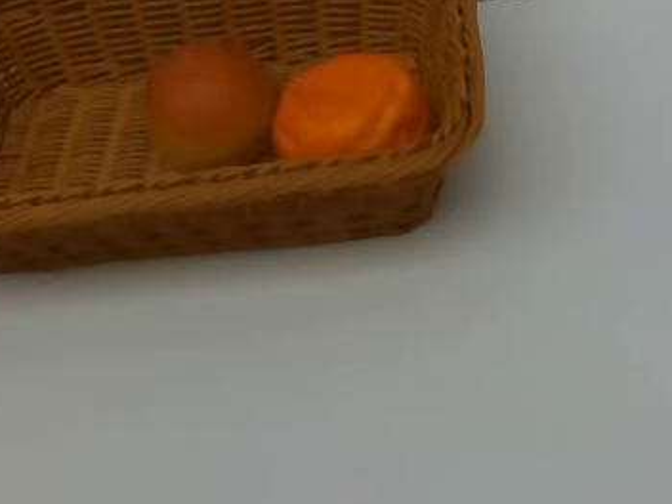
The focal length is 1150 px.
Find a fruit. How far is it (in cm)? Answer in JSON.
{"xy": [209, 88], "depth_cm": 55.4}
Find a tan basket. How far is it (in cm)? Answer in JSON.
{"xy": [8, 161], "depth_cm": 62.4}
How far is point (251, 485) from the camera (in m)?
0.460
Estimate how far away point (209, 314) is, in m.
0.528
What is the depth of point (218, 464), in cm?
47.0
